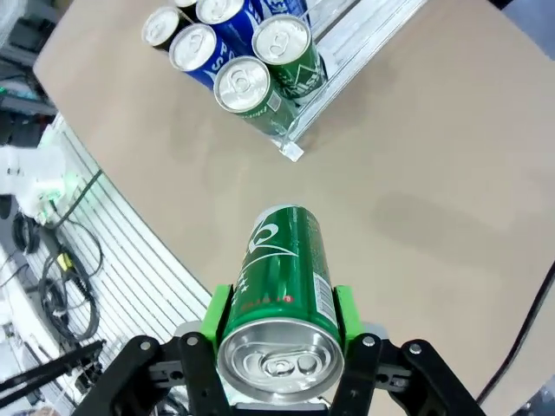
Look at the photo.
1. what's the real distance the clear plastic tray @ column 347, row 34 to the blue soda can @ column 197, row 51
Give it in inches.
8.2
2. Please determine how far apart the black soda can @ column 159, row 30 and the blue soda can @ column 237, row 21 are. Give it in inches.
4.0
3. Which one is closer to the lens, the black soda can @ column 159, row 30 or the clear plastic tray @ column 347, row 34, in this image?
black soda can
